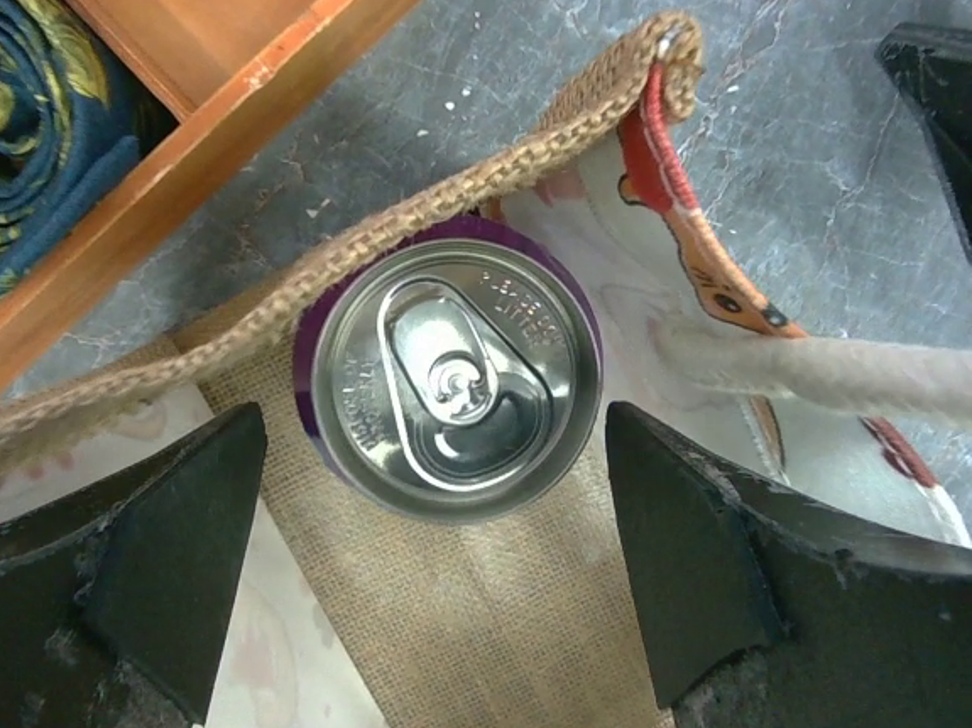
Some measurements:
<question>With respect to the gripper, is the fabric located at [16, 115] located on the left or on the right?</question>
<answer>left</answer>
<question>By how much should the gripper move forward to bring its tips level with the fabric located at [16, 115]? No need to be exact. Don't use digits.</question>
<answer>nine centimetres</answer>
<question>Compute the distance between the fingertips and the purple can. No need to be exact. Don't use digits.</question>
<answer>three centimetres</answer>
